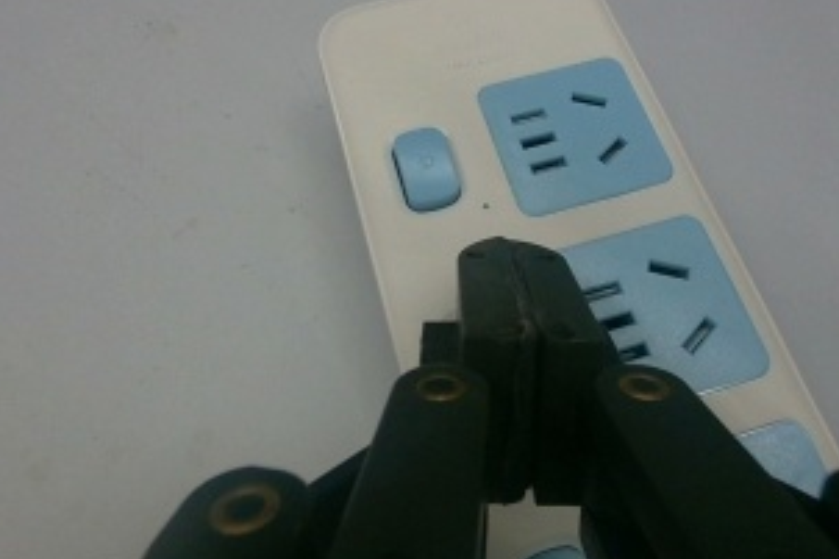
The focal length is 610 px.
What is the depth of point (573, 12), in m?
0.145
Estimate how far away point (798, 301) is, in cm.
14.6
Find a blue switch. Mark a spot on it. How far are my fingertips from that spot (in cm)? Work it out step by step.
Where the fingertips would meet: at (499, 293), depth ≈ 11.2 cm
Blue switch: at (429, 168), depth ≈ 12.5 cm
Forward = object depth − fingertip depth = 12.5 − 11.2 = 1.3 cm
Right of the fingertips ≈ -1.3 cm
Down from the fingertips ≈ -2.5 cm
Distance = √(forward² + right² + down²) = √(1.3² + (-1.3)² + (-2.5)²) = 3.1 cm
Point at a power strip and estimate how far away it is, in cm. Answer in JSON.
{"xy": [420, 68], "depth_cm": 13.8}
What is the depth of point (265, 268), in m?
0.150
